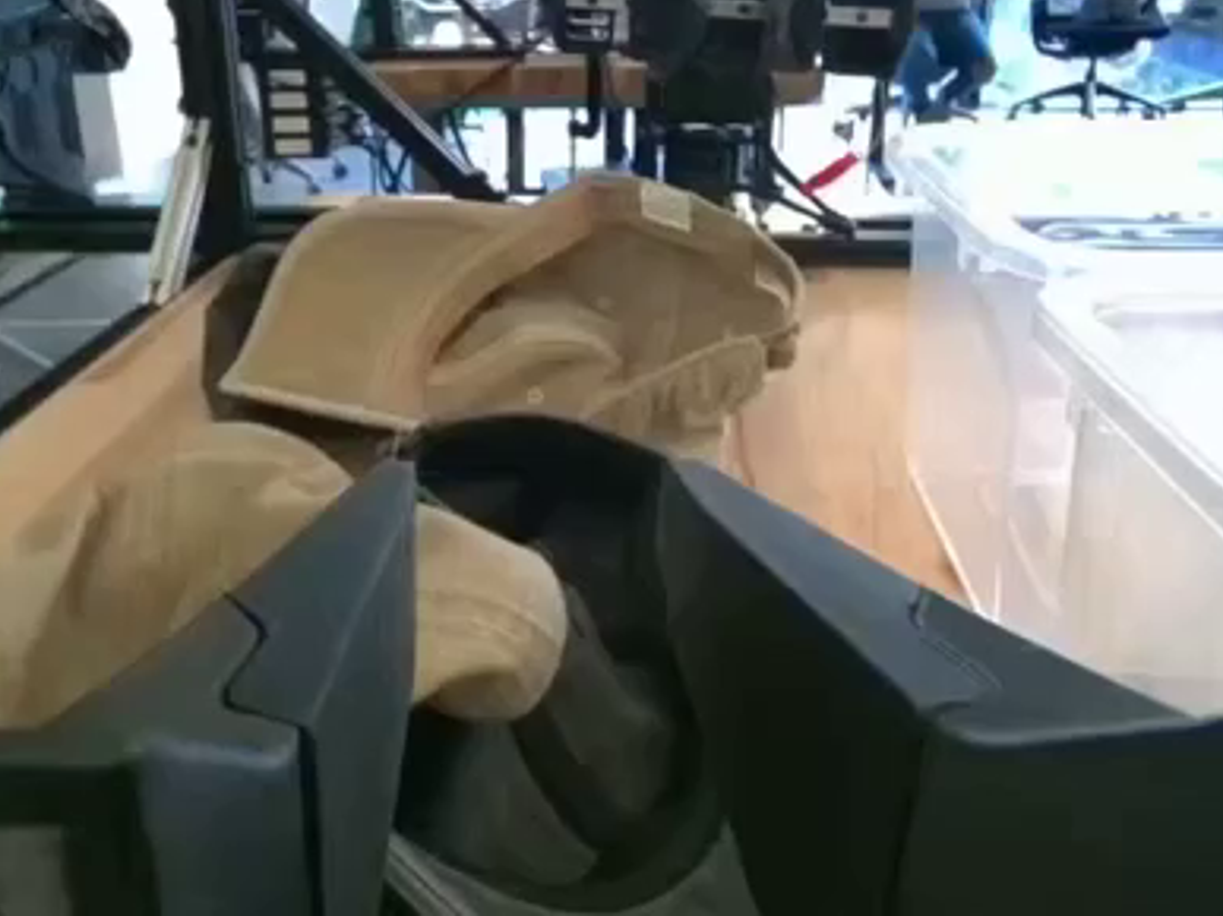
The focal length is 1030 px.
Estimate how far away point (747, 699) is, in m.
0.083
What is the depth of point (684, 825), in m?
0.277
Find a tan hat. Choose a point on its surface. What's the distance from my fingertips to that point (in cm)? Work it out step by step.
Where the fingertips would meet: pixel (562, 525), depth ≈ 10.9 cm
Tan hat: pixel (595, 304), depth ≈ 55.5 cm
Forward = object depth - fingertip depth = 55.5 - 10.9 = 44.6 cm
Right of the fingertips ≈ 6.1 cm
Down from the fingertips ≈ -4.3 cm
Straight-line distance = sqrt(forward^2 + right^2 + down^2) = sqrt(44.6^2 + 6.1^2 + (-4.3)^2) = 45.2 cm
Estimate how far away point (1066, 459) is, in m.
0.275
